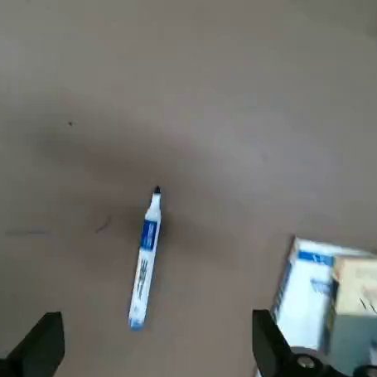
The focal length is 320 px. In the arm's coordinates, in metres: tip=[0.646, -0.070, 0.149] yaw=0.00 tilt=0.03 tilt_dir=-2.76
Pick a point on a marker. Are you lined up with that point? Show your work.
Marker: at (146, 263)
Going straight down, the gripper lands at: (174, 238)
Offset right in the image ≈ -0.026 m
Offset up in the image ≈ -0.022 m
Image right, in the arm's axes = (cos(yaw), sin(yaw)) = (cos(0.00), sin(0.00)) = (1.000, 0.000)
Image up, in the arm's axes = (-sin(yaw), cos(yaw)) = (0.000, 1.000)
Move = offset right * image right + offset up * image up = -0.026 * (1.000, 0.000) + (-0.022) * (0.000, 1.000) = (-0.026, -0.022) m
Target = tip + move = (0.646, -0.070) + (-0.026, -0.022) = (0.620, -0.092) m
Length of the move = sqrt((-0.026)^2 + (-0.022)^2) = 0.034 m
Lined up (within 0.02 m)? 0.034 >= 0.02, so no
